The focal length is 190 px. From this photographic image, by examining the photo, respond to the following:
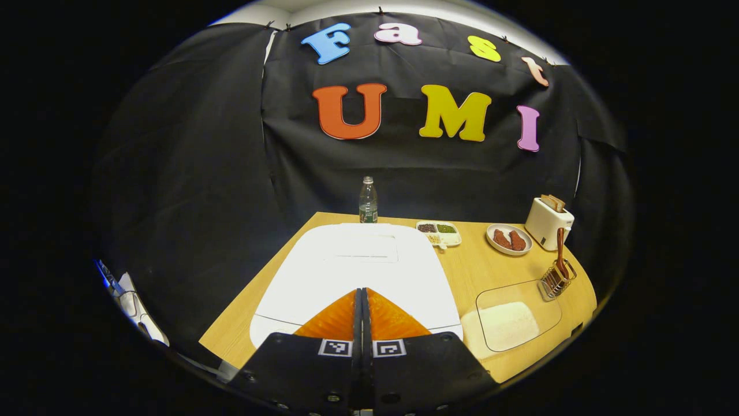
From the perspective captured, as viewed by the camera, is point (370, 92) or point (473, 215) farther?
point (473, 215)

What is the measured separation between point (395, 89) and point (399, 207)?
0.602 meters

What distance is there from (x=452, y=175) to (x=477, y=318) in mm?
679

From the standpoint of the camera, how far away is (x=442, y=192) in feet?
2.647

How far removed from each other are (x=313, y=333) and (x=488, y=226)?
2.568 feet

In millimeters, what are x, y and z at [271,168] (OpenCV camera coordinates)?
(-478, -238, 798)

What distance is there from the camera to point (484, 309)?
28.5cm

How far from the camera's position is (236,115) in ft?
1.736

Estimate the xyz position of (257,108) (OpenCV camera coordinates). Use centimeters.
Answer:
(-51.1, -53.6, 60.8)

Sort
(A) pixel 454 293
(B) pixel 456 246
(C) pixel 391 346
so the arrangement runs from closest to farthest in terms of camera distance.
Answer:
1. (C) pixel 391 346
2. (A) pixel 454 293
3. (B) pixel 456 246

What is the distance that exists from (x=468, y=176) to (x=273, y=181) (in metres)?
0.941

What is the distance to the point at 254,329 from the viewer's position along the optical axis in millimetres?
117

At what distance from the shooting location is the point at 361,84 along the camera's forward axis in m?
0.606

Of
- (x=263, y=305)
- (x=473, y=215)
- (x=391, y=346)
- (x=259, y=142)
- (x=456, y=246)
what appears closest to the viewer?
(x=391, y=346)

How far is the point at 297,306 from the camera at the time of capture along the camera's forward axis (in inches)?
6.27

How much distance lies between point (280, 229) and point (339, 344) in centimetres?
98.9

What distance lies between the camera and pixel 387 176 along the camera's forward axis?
790 mm

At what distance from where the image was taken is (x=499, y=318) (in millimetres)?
244

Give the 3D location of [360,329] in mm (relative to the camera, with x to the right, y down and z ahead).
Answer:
(-5, 79, 88)

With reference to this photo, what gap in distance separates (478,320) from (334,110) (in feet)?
3.022

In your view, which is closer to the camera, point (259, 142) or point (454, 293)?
point (454, 293)

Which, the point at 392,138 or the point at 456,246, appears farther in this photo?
the point at 392,138

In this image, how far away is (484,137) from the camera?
0.649 m
